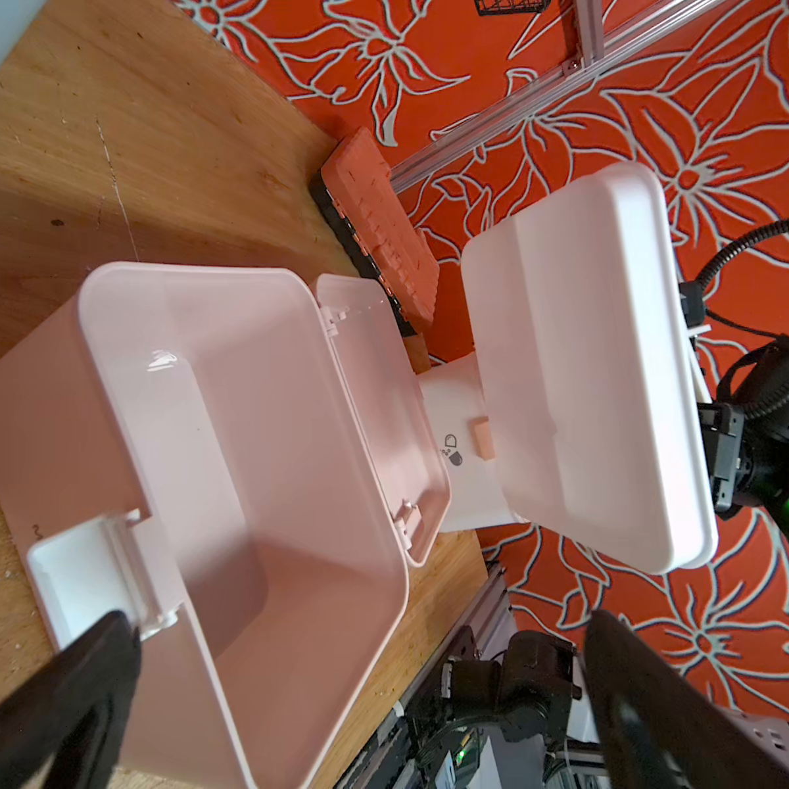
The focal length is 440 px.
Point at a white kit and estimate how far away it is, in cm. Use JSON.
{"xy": [457, 438], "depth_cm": 58.5}
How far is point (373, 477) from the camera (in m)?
0.281
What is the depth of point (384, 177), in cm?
68.4
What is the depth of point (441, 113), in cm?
77.8
